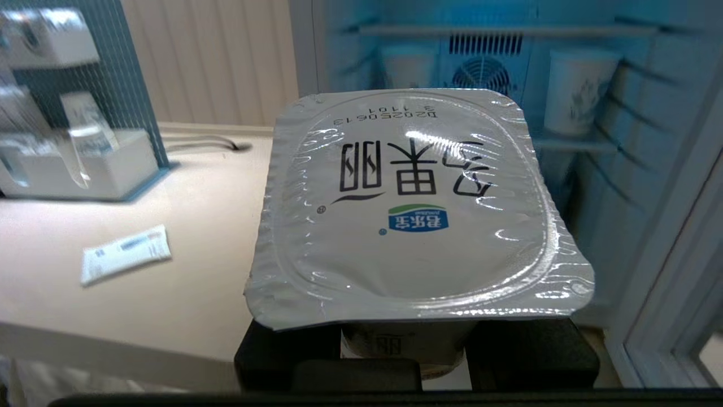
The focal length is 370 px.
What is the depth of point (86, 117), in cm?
73.6
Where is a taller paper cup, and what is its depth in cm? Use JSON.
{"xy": [575, 90], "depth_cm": 41.0}
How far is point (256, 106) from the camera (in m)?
1.005
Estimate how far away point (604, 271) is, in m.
0.421
